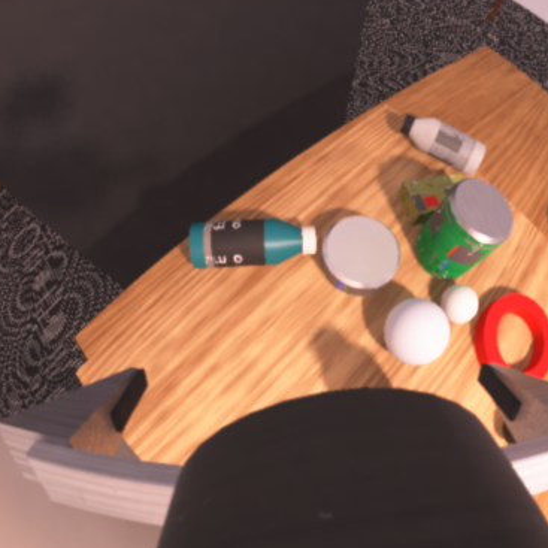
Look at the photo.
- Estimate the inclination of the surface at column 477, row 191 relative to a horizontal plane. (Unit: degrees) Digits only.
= 0
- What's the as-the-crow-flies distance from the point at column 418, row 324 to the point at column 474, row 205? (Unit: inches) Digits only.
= 5
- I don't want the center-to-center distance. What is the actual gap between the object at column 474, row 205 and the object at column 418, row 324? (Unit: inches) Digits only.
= 2
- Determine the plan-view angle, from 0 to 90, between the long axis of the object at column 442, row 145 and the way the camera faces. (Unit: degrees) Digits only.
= 57
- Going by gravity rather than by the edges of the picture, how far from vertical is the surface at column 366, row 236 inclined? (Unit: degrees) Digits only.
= 90
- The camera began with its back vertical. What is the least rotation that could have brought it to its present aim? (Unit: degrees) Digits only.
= 69
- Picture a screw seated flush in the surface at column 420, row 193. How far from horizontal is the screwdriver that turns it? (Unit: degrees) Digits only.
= 89
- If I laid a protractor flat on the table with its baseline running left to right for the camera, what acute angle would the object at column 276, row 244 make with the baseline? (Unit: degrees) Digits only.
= 2
